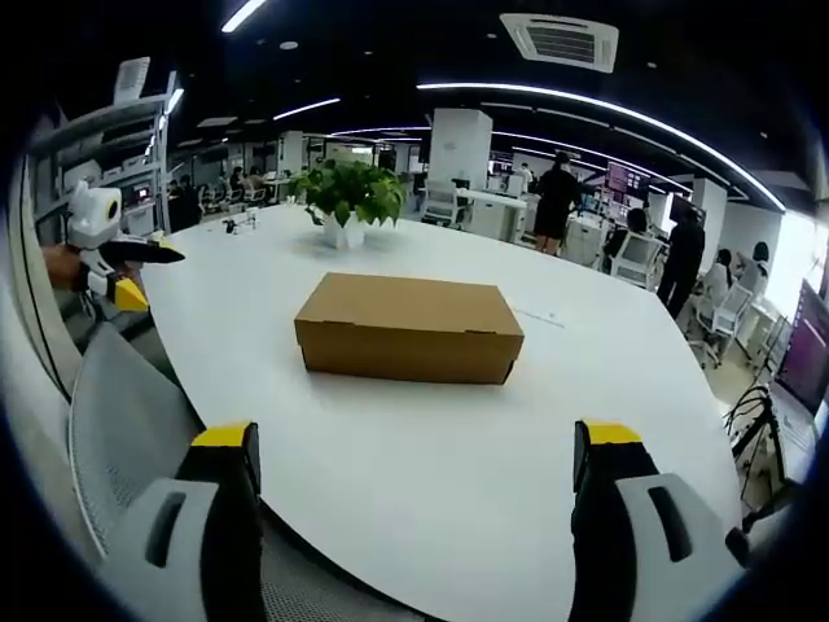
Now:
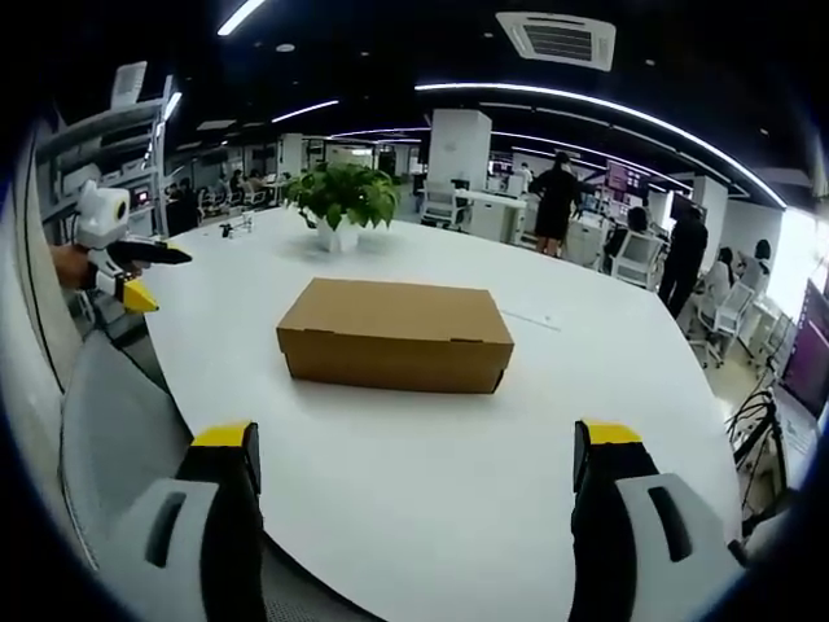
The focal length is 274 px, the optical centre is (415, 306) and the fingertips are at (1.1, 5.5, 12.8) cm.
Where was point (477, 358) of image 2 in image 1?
[489, 349]
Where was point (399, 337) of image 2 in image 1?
[417, 329]
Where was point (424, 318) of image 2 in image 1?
[439, 311]
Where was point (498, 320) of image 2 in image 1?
[508, 314]
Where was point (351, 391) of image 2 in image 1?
[366, 383]
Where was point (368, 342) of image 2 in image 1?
[386, 334]
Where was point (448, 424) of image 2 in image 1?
[461, 413]
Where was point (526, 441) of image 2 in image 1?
[535, 431]
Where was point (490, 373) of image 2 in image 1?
[501, 364]
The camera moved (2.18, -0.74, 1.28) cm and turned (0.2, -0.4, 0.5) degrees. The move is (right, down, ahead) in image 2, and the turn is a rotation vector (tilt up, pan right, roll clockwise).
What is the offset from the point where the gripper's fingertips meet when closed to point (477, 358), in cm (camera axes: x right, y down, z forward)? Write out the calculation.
Same point in image 1: (489, 349)
Lens distortion: too large to triangulate
Depth ≈ 32.7 cm
Right of the camera ≈ 7.6 cm
Down from the camera ≈ 6.4 cm
Offset = (right, down, depth) - fingertips = (7.6, 6.4, 32.7) - (1.1, 5.5, 12.8) = (6.5, 0.9, 19.9) cm
Would the fingertips close on that exact spot? no
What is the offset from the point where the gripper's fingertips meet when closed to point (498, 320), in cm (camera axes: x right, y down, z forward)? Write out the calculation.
Same point in image 1: (508, 314)
Lens distortion: too large to triangulate
Depth ≈ 36.1 cm
Right of the camera ≈ 11.3 cm
Down from the camera ≈ 1.9 cm
Offset = (right, down, depth) - fingertips = (11.3, 1.9, 36.1) - (1.1, 5.5, 12.8) = (10.2, -3.6, 23.3) cm
Would the fingertips close on that exact spot? no
